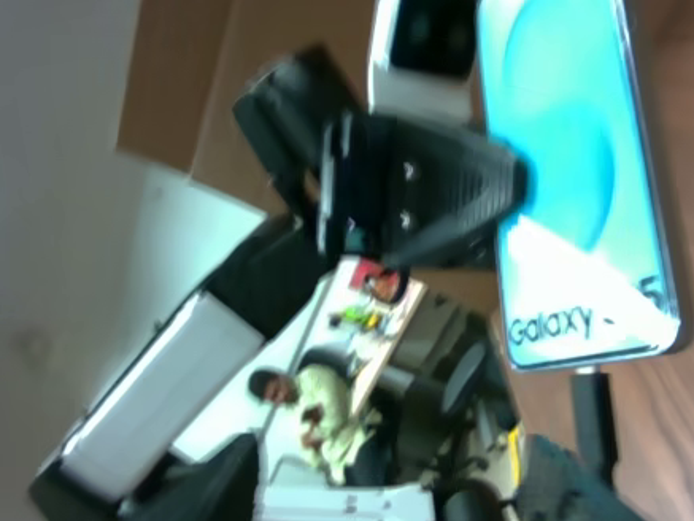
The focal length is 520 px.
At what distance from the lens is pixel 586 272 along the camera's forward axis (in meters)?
0.130

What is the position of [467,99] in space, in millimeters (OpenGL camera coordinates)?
(57, 75, -238)

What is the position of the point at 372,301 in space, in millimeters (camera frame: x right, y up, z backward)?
(122, -186, -2356)

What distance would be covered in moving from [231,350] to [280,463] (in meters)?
2.794

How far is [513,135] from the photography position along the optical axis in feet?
0.533

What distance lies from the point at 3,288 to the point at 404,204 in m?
2.815

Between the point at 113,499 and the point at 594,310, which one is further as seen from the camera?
the point at 113,499

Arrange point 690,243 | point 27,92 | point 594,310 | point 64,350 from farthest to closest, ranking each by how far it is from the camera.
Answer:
point 64,350, point 27,92, point 690,243, point 594,310

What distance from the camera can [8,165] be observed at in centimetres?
231.4

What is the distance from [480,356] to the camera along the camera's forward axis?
136.0 centimetres

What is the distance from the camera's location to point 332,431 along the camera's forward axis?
2342 millimetres

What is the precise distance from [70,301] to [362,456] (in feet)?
5.102

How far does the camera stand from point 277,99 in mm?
298

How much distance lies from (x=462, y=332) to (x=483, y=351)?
3.434 ft

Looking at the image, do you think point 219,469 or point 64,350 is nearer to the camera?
point 219,469

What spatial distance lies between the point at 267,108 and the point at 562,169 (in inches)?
8.05

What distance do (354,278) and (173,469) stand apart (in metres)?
1.993

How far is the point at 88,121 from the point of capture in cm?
223.7

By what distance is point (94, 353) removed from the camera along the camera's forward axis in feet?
8.656

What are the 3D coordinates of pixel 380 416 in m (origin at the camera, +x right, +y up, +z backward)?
(0.163, -0.741, -2.419)

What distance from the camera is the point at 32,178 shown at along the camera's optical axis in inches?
91.83

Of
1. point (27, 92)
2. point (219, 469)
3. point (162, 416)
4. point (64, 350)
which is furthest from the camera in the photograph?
point (64, 350)

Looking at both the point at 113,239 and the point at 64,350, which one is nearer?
the point at 113,239
